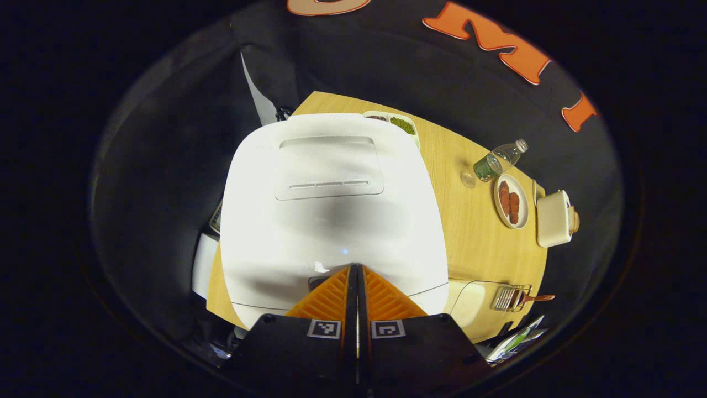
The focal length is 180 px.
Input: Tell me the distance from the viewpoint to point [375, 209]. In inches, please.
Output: Approximately 6.5 inches.
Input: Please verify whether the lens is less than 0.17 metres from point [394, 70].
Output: Nope.
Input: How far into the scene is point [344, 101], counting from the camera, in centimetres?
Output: It's about 49.4 centimetres away.
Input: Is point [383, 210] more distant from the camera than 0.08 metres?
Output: Yep.
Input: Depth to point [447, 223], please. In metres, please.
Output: Roughly 0.372 metres.
